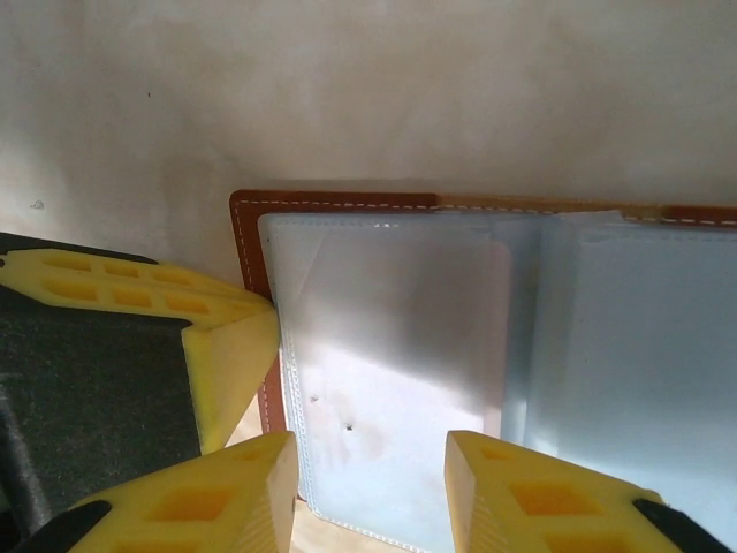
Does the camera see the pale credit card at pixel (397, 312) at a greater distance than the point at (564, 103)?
Yes
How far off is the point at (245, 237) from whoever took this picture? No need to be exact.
About 13 centimeters.
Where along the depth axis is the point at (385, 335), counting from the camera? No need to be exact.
The depth is 12 centimeters.
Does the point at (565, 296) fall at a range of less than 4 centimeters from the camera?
No
